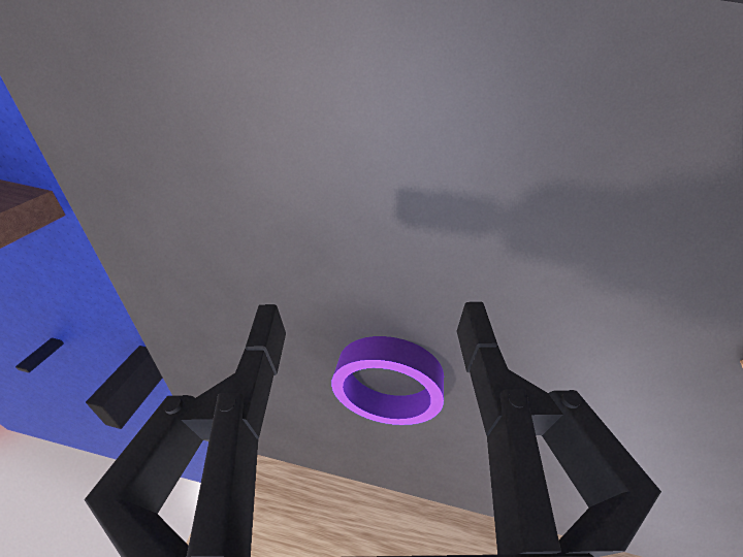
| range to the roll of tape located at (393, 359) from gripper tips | 132 millimetres |
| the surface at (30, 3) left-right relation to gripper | left |
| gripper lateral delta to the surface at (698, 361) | right 222 millimetres |
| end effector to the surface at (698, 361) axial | 36 millimetres |
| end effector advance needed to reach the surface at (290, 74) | 105 millimetres |
